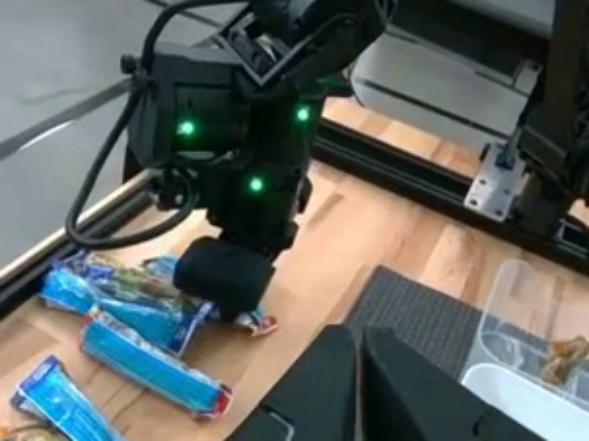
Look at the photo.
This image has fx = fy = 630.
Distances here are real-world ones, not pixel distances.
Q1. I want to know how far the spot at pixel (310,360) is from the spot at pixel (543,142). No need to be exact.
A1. 624 millimeters

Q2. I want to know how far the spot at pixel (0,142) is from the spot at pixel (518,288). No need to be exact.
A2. 1901 millimeters

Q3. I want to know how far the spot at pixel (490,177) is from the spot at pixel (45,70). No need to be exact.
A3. 2188 millimeters

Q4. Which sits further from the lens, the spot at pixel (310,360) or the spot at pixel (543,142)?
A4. the spot at pixel (543,142)

